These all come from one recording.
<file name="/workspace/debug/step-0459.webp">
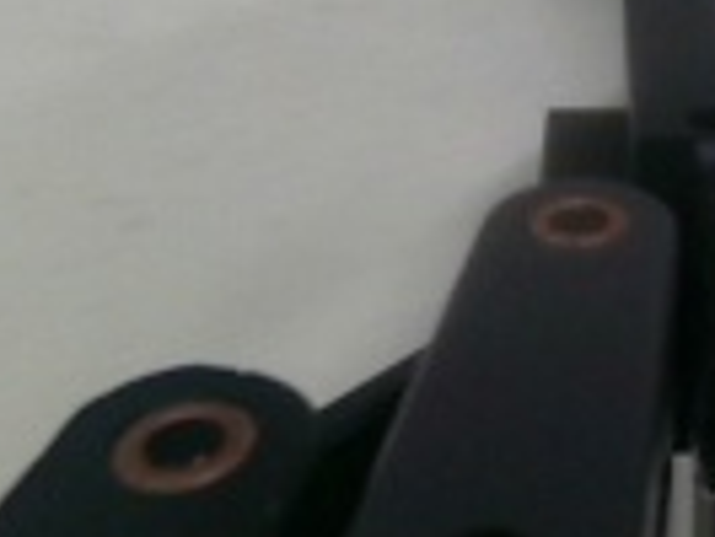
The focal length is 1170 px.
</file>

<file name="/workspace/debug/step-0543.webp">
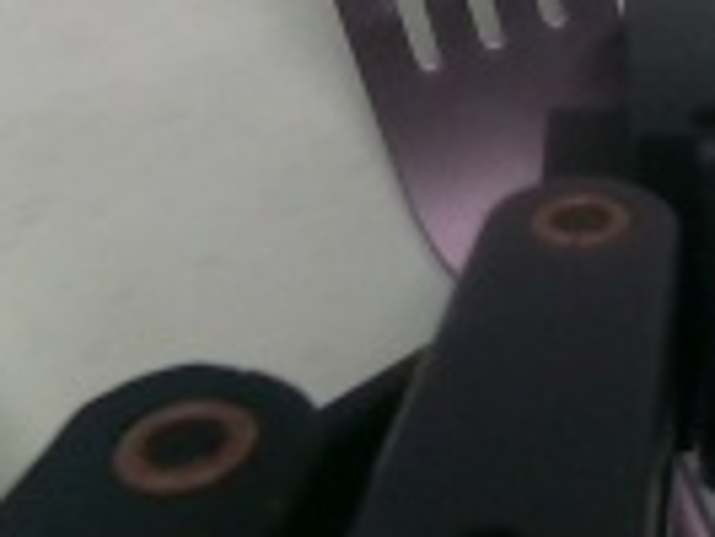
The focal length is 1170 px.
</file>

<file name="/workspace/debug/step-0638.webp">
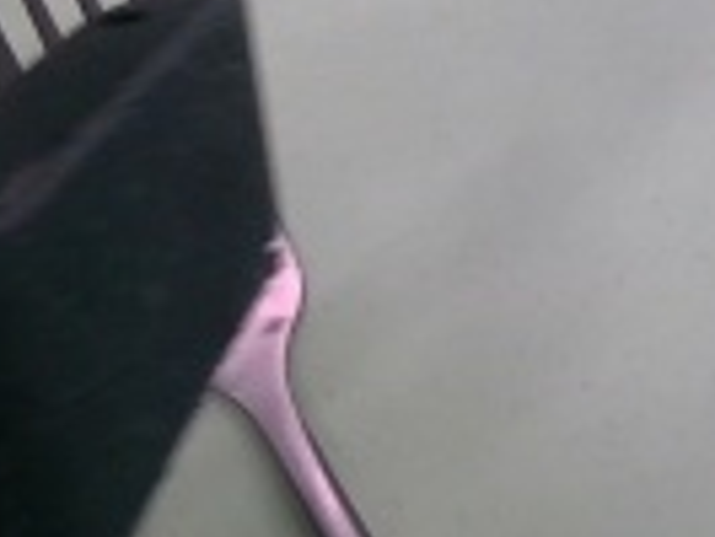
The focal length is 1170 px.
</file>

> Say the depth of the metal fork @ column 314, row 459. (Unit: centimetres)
Estimated at 15.2 cm.
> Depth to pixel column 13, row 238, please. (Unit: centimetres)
Looks like 7.5 cm.
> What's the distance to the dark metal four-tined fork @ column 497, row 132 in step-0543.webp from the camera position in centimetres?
Somewhere near 9.8 cm.
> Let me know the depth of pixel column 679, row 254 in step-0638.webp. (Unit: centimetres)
The camera is 16.0 cm from pixel column 679, row 254 in step-0638.webp.
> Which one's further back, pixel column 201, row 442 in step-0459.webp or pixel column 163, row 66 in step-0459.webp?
It's pixel column 163, row 66 in step-0459.webp.
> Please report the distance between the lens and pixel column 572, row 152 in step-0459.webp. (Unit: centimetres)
Its depth is about 8.9 cm.
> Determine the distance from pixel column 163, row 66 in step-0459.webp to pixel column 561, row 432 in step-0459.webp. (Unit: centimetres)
About 7.0 cm.
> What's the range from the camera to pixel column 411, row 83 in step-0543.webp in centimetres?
Close to 10.4 cm.
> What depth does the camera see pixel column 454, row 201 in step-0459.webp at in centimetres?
11.8 cm.
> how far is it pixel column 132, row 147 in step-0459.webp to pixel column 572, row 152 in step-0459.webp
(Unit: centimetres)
Roughly 4.7 cm.
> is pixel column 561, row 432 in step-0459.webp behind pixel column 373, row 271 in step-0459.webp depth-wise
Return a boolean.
false
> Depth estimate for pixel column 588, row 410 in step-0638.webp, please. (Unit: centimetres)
Roughly 15.5 cm from the viewpoint.
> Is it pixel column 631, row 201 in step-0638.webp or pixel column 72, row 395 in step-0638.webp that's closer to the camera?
Pretty sure it's pixel column 72, row 395 in step-0638.webp.
